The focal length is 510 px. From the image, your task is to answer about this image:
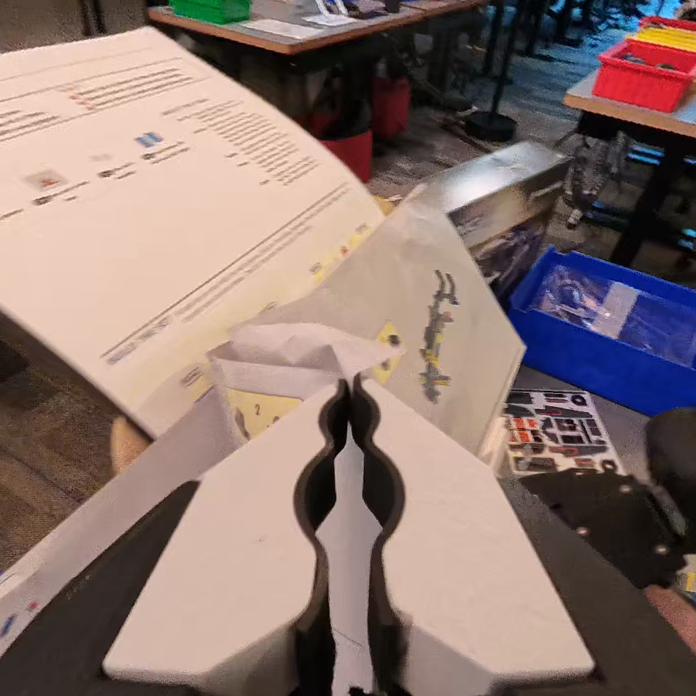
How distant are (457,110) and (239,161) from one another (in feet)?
13.760

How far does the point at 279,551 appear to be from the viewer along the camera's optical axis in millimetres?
76

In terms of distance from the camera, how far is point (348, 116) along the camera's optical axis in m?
3.132

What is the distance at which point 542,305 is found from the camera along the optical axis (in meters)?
0.836

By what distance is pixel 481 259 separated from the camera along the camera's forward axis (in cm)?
67.9

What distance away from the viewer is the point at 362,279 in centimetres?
38.0

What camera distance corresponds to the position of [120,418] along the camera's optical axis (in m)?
0.234

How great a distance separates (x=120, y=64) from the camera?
405 millimetres

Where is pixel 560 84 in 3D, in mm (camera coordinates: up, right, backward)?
(2311, 1955, -5135)

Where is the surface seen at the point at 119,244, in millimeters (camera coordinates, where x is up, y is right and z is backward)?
(51, -121, -287)

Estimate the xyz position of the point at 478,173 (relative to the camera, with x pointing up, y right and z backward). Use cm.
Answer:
(19.7, 15.7, -65.3)

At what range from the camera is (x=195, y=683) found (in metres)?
0.056

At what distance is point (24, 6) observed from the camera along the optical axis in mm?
5137
